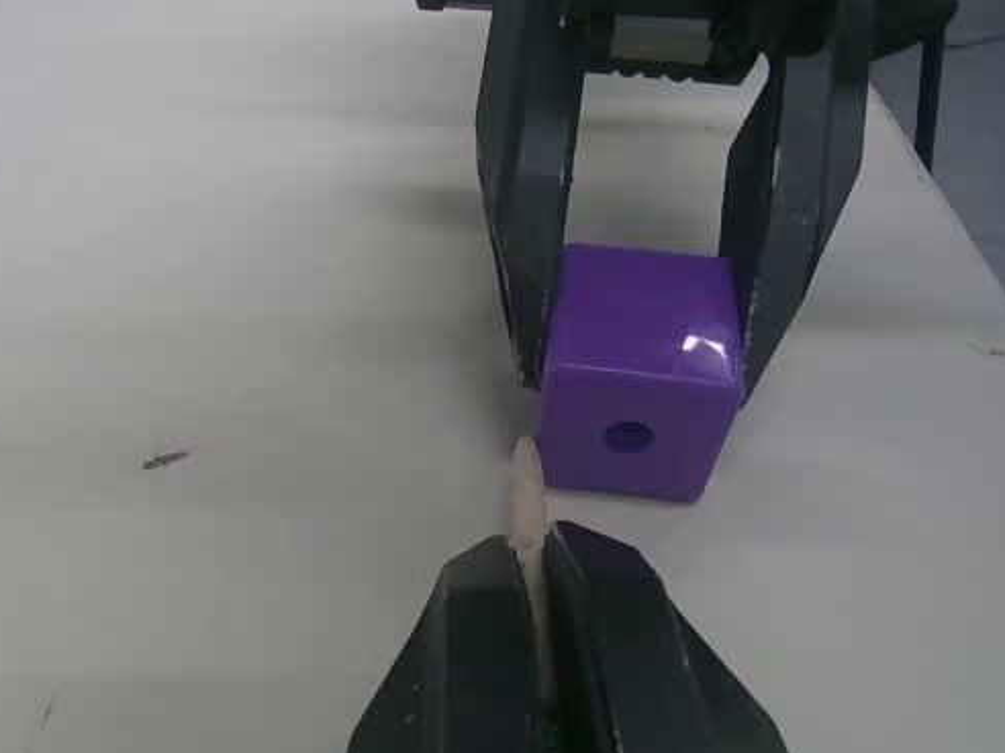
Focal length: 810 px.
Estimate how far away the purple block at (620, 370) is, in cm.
11.5
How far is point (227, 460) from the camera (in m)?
0.13
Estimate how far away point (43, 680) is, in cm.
11.2
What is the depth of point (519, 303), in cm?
12.3
